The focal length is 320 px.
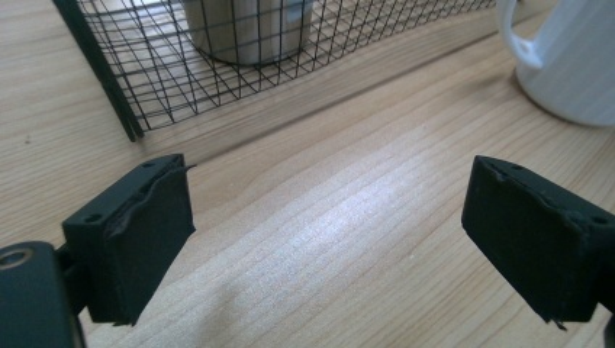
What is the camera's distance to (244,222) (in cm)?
15.0

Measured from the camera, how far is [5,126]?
17.0cm

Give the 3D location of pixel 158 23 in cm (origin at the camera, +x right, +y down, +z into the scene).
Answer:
(-11.0, -11.1, 23.0)

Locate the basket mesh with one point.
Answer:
(166, 80)

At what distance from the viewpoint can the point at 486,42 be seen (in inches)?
10.13

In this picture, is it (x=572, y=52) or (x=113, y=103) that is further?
(x=572, y=52)

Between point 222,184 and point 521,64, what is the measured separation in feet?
0.720

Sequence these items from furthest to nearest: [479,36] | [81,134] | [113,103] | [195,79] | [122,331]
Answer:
1. [479,36]
2. [195,79]
3. [81,134]
4. [113,103]
5. [122,331]

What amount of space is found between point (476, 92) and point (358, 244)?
0.149 metres

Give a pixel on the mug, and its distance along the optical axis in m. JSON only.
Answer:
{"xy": [573, 65], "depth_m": 0.187}

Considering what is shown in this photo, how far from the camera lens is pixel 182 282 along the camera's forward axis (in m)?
0.132

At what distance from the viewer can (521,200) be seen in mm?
76

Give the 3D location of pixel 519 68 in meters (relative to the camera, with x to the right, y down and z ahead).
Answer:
(0.151, -0.075, 0.222)

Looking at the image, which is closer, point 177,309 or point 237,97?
point 177,309

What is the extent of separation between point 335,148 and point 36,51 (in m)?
0.208

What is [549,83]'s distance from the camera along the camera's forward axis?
0.203 m

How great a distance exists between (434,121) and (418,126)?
0.013 meters

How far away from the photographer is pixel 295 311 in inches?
5.09

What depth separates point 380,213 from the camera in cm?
15.8
